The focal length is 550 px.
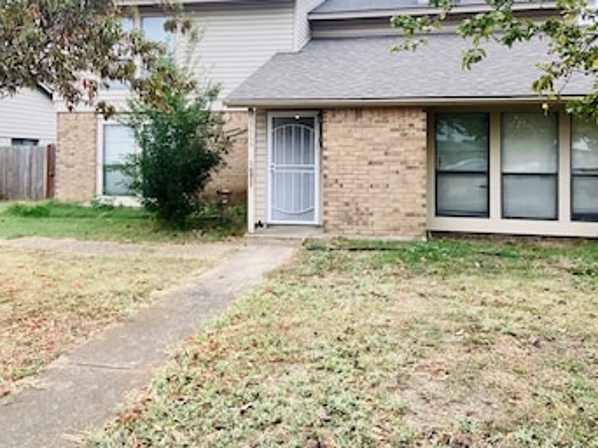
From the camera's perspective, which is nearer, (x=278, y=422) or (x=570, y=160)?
(x=278, y=422)

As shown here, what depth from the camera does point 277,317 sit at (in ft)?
18.3

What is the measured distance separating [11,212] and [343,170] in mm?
8851

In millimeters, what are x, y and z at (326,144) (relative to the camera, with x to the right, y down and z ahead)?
(493, -1443, 9719)

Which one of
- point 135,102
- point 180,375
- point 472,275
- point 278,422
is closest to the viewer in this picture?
point 278,422

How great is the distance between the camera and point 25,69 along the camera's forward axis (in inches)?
188

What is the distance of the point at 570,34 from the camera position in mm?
5239

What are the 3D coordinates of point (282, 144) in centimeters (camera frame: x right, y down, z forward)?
(-32, -159, 1071)

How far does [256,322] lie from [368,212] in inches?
187

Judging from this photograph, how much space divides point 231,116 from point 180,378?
30.7 feet

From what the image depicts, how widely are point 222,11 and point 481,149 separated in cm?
723

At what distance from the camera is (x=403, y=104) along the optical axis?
9.21 metres

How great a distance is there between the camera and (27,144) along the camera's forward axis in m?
21.1

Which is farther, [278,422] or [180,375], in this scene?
[180,375]

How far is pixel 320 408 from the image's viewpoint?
12.0 feet

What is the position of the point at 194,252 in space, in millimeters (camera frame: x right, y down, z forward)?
(-1655, 421, 9036)

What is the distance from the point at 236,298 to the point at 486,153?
5.69 meters

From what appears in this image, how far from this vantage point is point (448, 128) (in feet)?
32.5

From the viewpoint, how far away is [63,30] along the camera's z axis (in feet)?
16.1

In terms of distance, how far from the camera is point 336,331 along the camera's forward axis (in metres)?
5.11

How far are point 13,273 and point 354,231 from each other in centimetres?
530

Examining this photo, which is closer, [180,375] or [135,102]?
[180,375]

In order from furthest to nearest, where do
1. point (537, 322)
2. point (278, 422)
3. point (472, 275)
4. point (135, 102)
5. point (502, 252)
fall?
point (135, 102) > point (502, 252) > point (472, 275) > point (537, 322) > point (278, 422)
